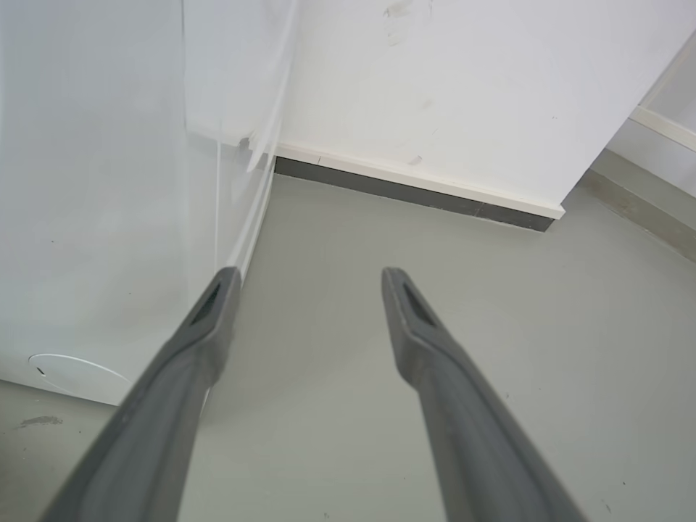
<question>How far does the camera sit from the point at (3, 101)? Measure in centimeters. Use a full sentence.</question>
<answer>The camera sees the point at (3, 101) at a depth of 13.4 cm.</answer>
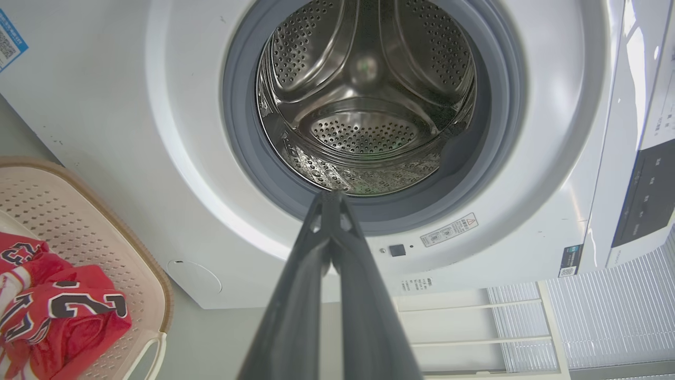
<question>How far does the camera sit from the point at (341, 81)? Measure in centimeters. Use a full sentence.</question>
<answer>The camera sees the point at (341, 81) at a depth of 65.6 cm.</answer>
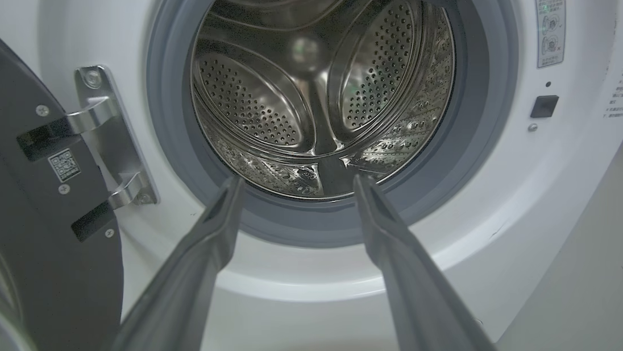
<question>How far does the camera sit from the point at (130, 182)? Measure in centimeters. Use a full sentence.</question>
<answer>The camera sees the point at (130, 182) at a depth of 26.4 cm.</answer>
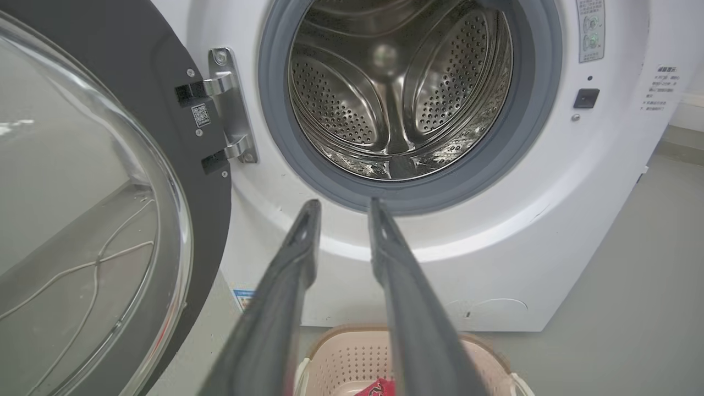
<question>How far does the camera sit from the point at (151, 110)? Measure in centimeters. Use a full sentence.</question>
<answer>The camera sees the point at (151, 110) at a depth of 23.4 cm.</answer>
